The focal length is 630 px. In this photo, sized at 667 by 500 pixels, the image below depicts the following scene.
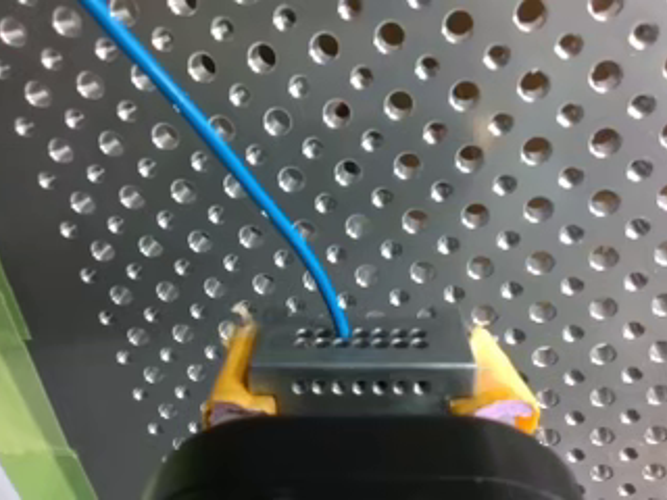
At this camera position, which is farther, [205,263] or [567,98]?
[205,263]

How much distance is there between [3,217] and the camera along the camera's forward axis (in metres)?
0.244

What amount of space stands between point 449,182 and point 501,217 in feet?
0.071

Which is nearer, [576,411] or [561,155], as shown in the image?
[561,155]

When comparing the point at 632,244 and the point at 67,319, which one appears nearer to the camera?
the point at 632,244

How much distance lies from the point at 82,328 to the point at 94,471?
0.290ft

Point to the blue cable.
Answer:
(217,146)

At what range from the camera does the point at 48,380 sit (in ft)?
0.927

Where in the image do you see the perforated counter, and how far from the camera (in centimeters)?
[584,209], 20.2 centimeters

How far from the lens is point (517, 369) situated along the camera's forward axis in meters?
0.237

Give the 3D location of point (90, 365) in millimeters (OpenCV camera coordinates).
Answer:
(-105, 50, 274)

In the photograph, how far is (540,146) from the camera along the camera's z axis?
19.8 centimetres

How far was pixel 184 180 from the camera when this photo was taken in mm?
222

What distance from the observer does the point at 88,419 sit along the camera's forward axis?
0.953ft

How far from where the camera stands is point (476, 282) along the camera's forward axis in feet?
0.727

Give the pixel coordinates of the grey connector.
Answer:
[361,361]

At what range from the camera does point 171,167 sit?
22.1cm

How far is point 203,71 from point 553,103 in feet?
0.364

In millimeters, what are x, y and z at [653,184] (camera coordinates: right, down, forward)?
(100, -20, 194)

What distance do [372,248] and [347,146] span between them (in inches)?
1.51
